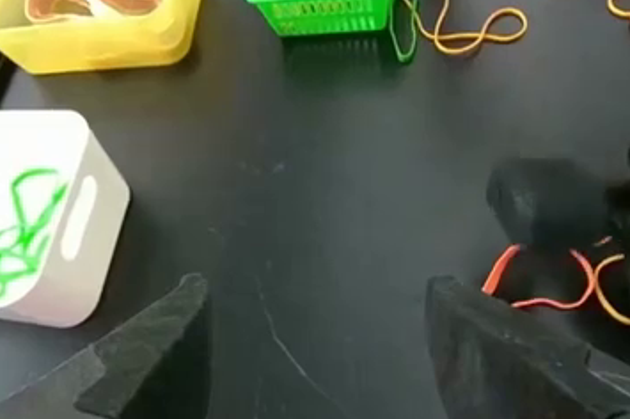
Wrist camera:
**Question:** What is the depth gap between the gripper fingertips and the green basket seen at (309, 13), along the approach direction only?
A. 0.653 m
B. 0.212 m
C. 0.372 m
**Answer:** C

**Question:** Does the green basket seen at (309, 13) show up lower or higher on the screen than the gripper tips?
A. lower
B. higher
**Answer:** B

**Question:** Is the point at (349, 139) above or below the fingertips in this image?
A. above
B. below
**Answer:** A

